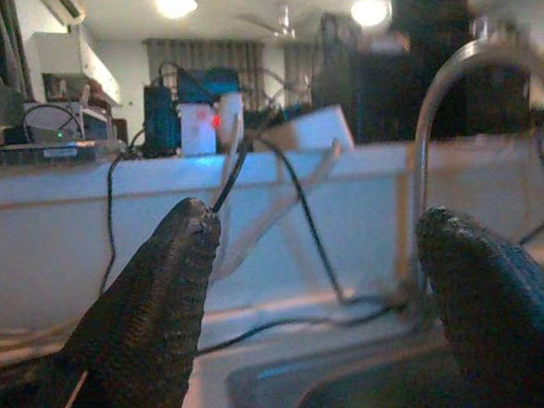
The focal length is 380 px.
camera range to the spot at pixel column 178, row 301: 3 in
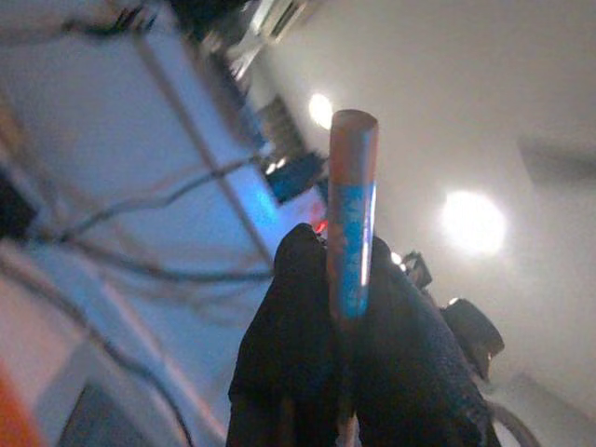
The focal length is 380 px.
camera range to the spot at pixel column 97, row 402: 13 in
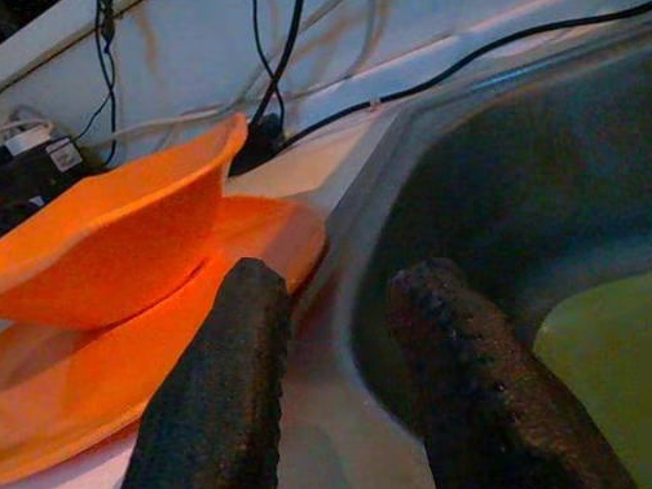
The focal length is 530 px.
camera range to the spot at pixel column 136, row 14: 22 in
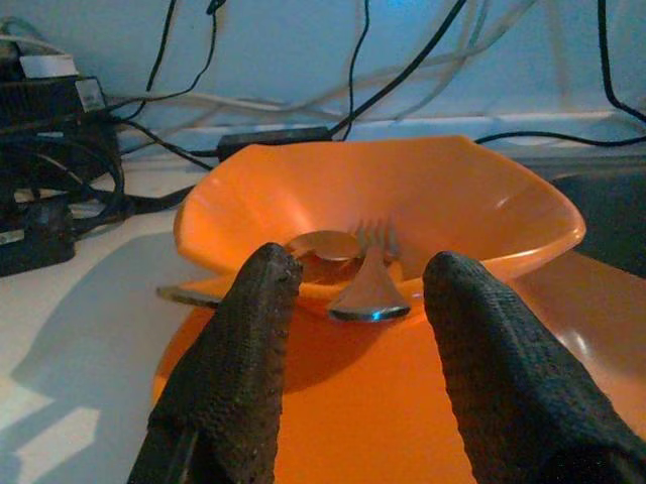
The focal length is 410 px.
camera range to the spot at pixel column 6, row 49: 19 in
